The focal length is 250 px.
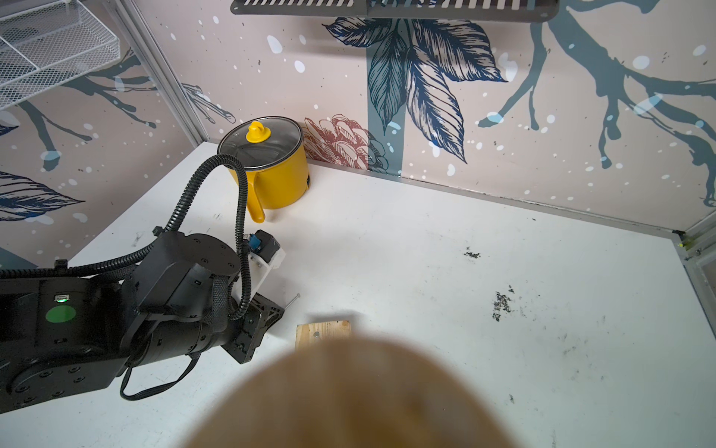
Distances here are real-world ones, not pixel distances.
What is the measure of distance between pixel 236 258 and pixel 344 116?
419 mm

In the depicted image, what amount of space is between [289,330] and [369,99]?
17.59 inches

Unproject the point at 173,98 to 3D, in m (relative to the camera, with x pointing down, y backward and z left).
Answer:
(-0.312, -0.684, 0.497)

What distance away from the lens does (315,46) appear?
497 millimetres

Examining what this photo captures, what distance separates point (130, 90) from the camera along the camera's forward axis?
613 millimetres

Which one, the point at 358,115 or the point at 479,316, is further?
the point at 358,115

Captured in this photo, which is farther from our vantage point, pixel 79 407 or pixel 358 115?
pixel 358 115

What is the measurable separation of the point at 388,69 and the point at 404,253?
1.076 ft

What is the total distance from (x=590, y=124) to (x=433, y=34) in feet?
0.983

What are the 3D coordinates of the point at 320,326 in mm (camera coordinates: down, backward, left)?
(144, -370, 52)

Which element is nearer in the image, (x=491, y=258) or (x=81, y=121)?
(x=491, y=258)

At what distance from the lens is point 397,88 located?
0.497m

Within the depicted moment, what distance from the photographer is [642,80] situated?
1.188ft

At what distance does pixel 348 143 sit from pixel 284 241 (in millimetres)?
277

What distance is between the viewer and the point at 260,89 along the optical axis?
610 millimetres

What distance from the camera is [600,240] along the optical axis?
46.8cm

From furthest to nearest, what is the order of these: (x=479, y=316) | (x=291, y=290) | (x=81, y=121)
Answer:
(x=81, y=121), (x=291, y=290), (x=479, y=316)

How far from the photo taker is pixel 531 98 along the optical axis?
1.407ft

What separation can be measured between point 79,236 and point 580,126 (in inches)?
41.85

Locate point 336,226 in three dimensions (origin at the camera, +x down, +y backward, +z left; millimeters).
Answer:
(11, -529, 40)

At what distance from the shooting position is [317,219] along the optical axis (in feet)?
1.782

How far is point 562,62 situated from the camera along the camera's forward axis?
0.382 m

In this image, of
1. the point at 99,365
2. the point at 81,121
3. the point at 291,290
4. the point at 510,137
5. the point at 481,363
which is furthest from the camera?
the point at 81,121
